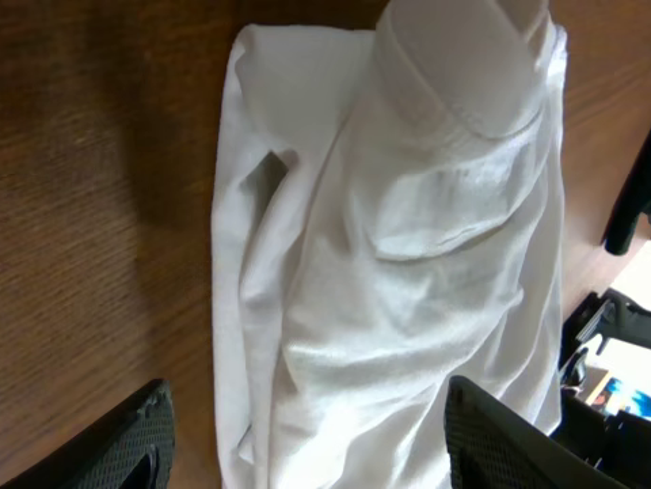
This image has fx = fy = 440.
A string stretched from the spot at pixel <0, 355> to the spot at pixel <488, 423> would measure 0.10 m.
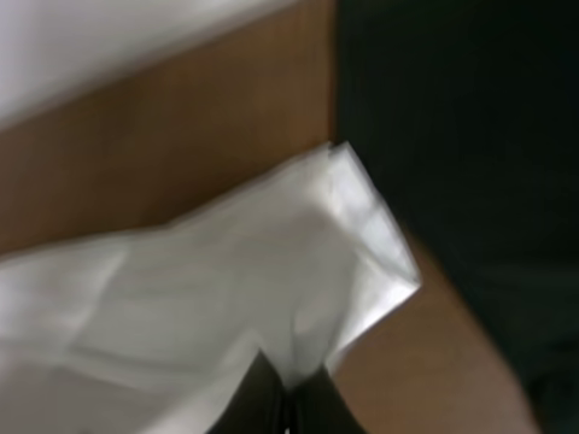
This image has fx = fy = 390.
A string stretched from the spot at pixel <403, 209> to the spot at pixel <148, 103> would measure 0.26 m.
